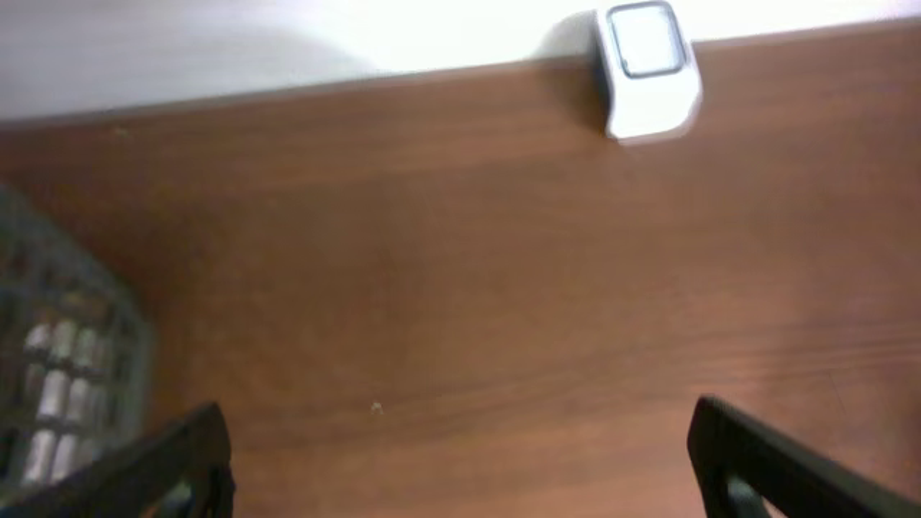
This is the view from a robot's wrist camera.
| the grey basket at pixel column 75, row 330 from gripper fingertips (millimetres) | 343 |
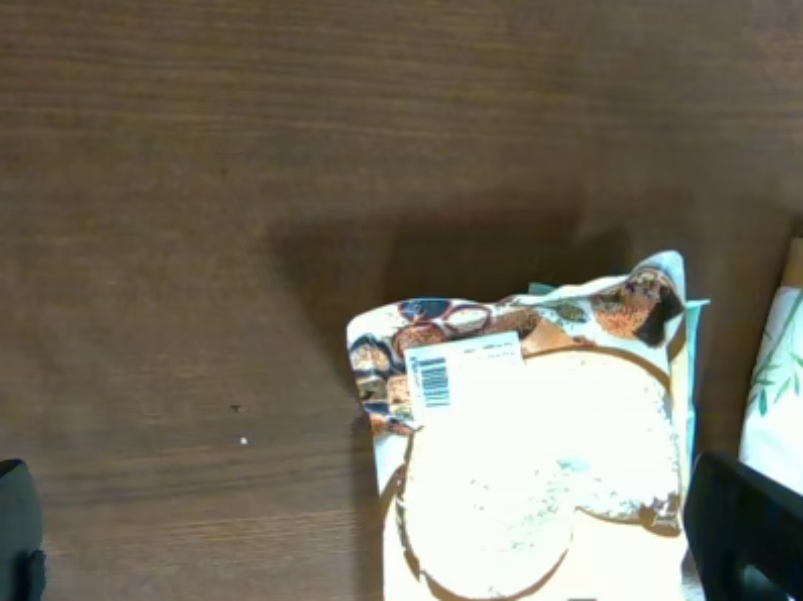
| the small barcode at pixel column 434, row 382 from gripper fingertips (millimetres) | 188 |
